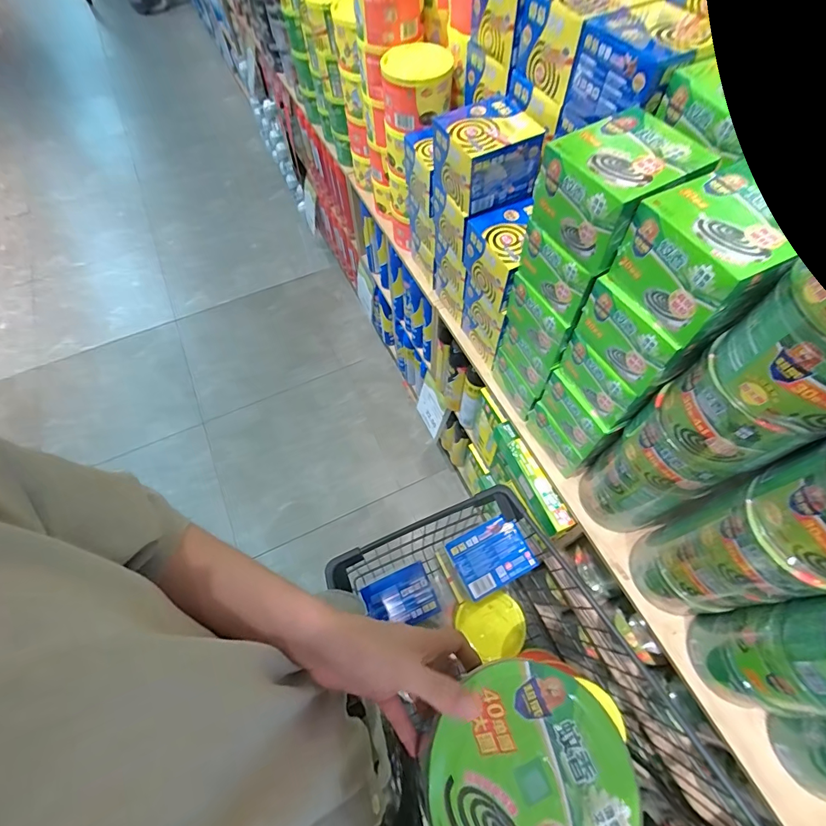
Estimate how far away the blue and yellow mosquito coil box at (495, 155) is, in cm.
72.6
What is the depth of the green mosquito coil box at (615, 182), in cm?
51.1
